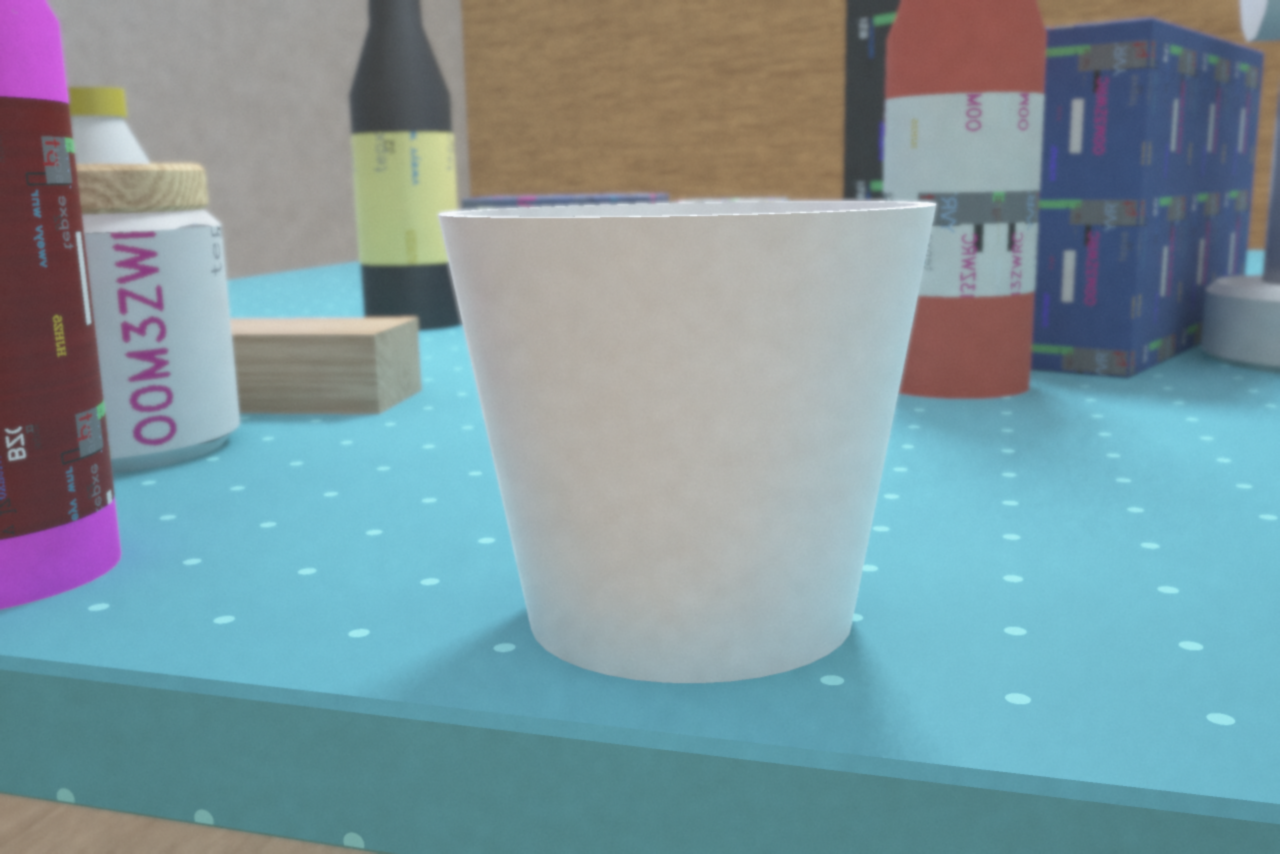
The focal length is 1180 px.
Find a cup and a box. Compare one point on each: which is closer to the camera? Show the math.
Cup: pixel (689, 418), depth ≈ 18.9 cm
Box: pixel (1139, 190), depth ≈ 47.9 cm
Comparison: 18.9 < 47.9
Answer: cup
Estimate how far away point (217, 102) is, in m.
3.859
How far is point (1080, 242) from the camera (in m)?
0.497
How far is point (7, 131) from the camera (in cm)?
24.0
